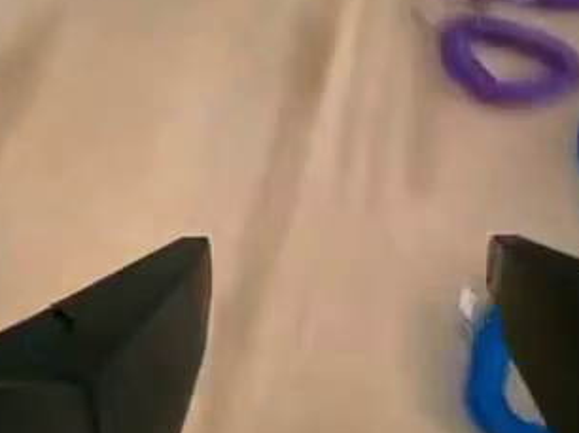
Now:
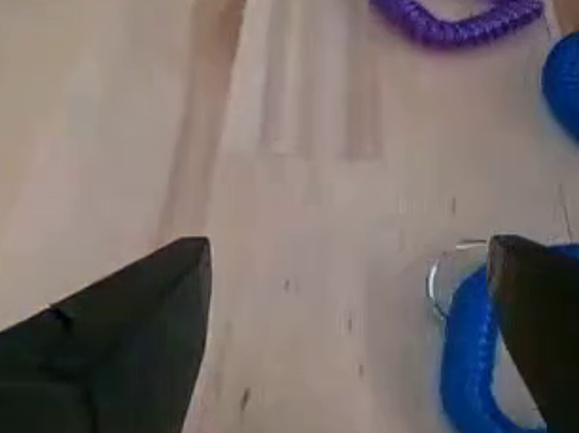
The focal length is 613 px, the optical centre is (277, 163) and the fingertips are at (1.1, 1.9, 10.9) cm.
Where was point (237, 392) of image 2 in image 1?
[296, 388]
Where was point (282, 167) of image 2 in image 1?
[351, 199]
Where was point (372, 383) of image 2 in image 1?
[406, 384]
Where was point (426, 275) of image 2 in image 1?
[459, 297]
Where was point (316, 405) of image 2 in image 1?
[364, 401]
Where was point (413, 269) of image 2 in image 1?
[449, 292]
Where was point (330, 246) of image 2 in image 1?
[385, 271]
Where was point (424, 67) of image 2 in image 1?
[480, 120]
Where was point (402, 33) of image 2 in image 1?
[463, 89]
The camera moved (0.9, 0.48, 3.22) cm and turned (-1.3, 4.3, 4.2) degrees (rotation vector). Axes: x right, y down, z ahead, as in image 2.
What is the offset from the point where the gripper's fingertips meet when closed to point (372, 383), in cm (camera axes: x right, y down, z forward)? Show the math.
In image 1: (406, 384)
Lens distortion: small
Corrected for the turn = (406, 384) rotated by (1.3, -4.3, -4.2) degrees = (373, 357)
Parallax in y = 357 - 383 = -26 px
Pixels from centre = 357 - 163 = 194 px
Depth = (focal length × move down - pixels from centre × move ahead) / parallax = (613 × 0.48 - 194 × 3.22) / (-26) = (294.24 - 624.68) / (-26) = -330.44 / (-26) = 12.7 cm
Right of the camera = (x - centre x) × depth / focal length = (372 - 277) × 12.7 / 613 = 2.0 cm
Down from the camera = (y - centre y) × depth / focal length = (383 - 163) × 12.7 / 613 = 4.6 cm
Offset = (right, down, depth) - fingertips = (2.0, 4.6, 12.7) - (1.1, 1.9, 10.9) = (0.9, 2.7, 1.8) cm
Would closing now pinch that exact spot? no
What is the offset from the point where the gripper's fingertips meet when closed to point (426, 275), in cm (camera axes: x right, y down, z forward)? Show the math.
In image 1: (459, 297)
Lens distortion: small
Corrected for the turn = (459, 297) rotated by (1.3, -4.3, -4.2) degrees = (418, 268)
Parallax in x = 418 - 426 = -8 px, too small to triangulate
Depth by eye ≈ 14.8 cm
Right of the camera = (x - centre x) × depth / focal length = (426 - 277) × 14.8 / 613 = 3.6 cm
Down from the camera = (y - centre y) × depth / focal length = (275 - 163) × 14.8 / 613 = 2.7 cm
Offset = (right, down, depth) - fingertips = (3.6, 2.7, 14.8) - (1.1, 1.9, 10.9) = (2.5, 0.8, 3.9) cm
Would closing now pinch that exact spot? no
